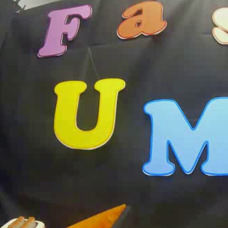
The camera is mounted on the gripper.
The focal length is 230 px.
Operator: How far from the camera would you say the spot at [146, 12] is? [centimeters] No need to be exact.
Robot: 90 cm.
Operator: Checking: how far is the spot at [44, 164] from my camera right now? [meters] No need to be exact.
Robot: 0.89 m.
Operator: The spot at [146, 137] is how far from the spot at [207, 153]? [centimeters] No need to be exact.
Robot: 21 cm.
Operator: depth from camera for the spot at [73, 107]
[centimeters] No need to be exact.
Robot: 90 cm.
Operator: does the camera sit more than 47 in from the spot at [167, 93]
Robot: No.
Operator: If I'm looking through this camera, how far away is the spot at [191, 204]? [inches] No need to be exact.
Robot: 26 in.
